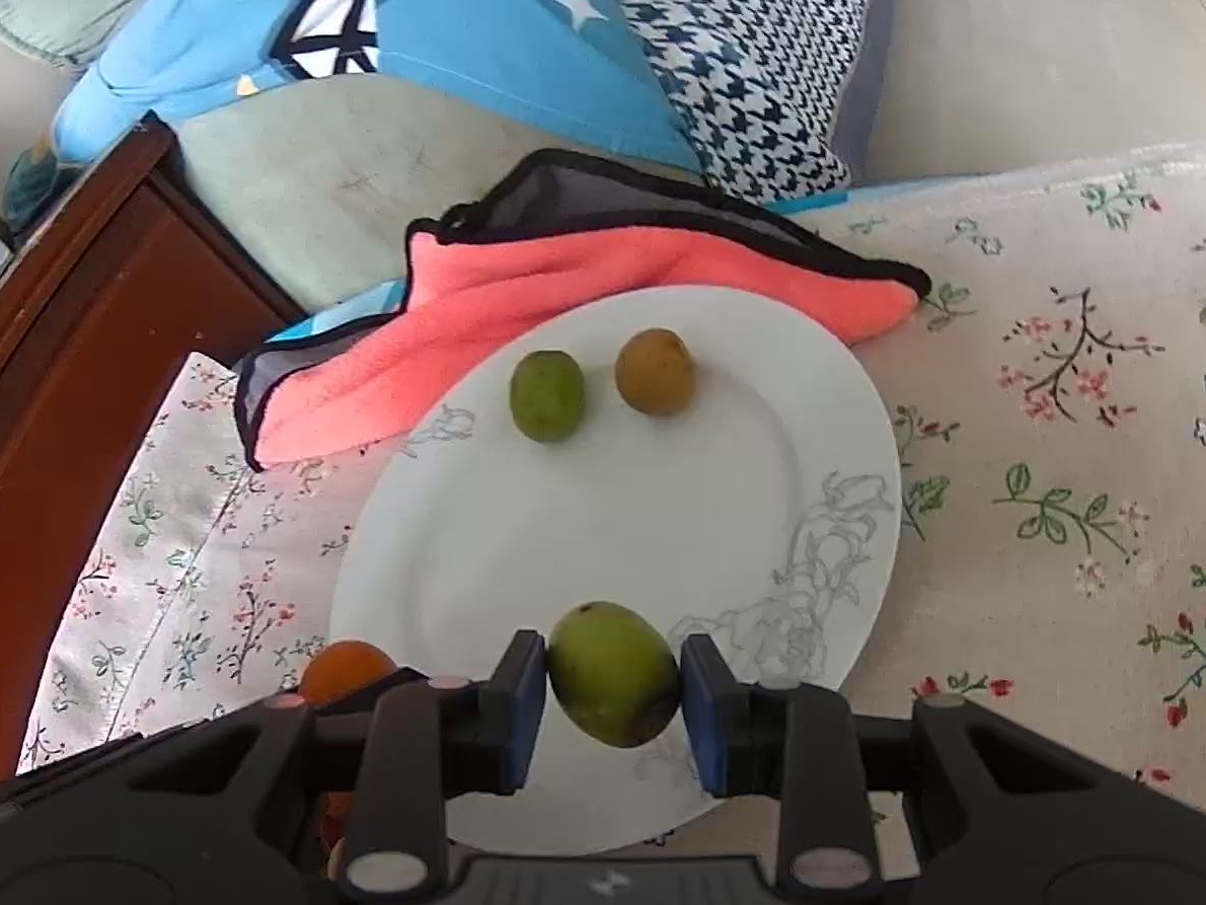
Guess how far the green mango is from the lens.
0.131 m
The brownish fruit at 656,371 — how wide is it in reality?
0.028 m
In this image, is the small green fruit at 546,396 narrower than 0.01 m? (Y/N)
N
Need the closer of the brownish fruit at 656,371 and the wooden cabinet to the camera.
the brownish fruit
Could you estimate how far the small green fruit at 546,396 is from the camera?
0.264 m
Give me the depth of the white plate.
0.264 m
